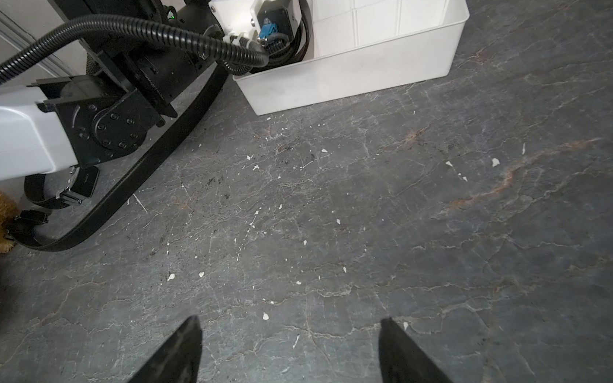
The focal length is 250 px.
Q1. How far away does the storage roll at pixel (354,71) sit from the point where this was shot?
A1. 349 mm

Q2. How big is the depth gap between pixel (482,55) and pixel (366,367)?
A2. 108 mm

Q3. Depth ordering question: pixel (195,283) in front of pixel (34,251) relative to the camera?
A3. Yep

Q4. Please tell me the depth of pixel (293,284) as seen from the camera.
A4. 308 mm

